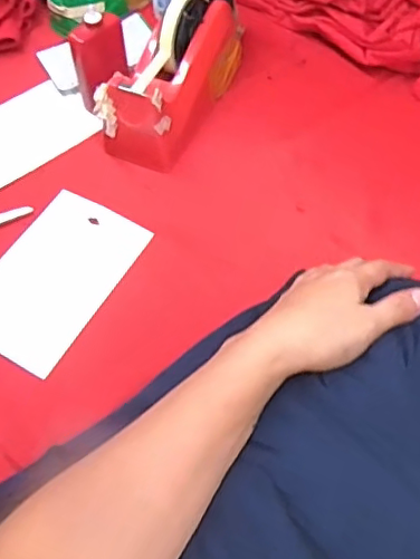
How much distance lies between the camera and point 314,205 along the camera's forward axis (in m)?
0.614

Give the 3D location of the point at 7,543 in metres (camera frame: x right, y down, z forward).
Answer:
(-0.105, 0.135, 0.346)

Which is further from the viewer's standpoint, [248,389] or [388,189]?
[388,189]

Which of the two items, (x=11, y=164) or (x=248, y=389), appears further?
(x=11, y=164)

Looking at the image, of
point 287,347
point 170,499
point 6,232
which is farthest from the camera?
point 6,232

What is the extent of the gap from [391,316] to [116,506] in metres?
0.211

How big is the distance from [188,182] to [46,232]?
14.6cm

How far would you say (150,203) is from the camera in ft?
2.018

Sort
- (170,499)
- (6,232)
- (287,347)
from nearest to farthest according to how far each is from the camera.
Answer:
(170,499), (287,347), (6,232)

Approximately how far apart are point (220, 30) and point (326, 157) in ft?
0.553

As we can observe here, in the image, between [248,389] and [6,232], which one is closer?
[248,389]

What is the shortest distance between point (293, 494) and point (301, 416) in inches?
1.86

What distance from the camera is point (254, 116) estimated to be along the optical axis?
0.669 metres

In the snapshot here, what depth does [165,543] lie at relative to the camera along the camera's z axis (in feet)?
1.224

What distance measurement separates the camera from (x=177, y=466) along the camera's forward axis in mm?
379

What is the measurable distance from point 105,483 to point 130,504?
17mm

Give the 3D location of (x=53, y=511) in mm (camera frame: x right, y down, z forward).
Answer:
(-84, 122, 356)

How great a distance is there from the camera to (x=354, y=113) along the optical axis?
665mm

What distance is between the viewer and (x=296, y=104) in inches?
26.69

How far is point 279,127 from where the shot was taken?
66.1 cm

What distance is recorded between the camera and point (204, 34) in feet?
2.026

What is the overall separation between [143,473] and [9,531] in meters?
0.076

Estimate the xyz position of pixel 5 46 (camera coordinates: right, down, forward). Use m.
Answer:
(-0.241, -0.274, 0.712)
